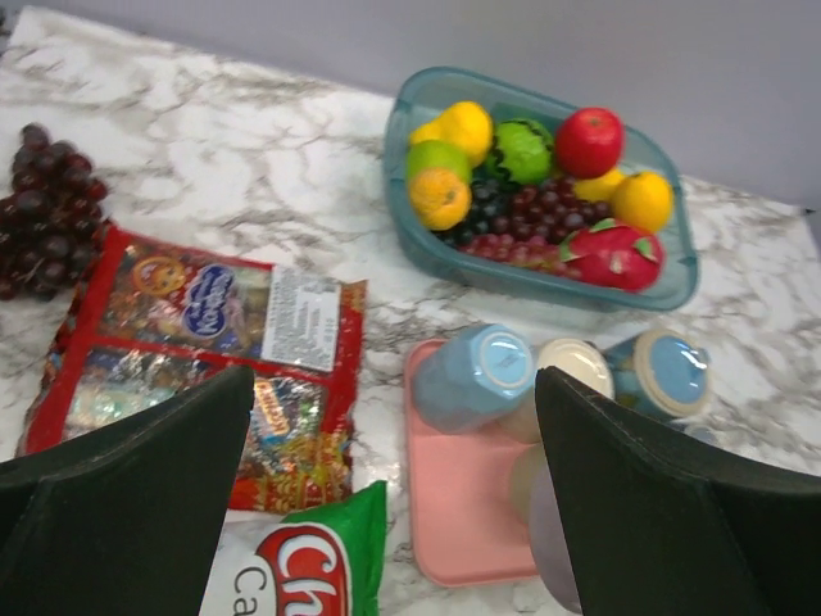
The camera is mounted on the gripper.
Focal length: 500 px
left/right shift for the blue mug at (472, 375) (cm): right by 5.2
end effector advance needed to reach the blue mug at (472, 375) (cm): 13.2
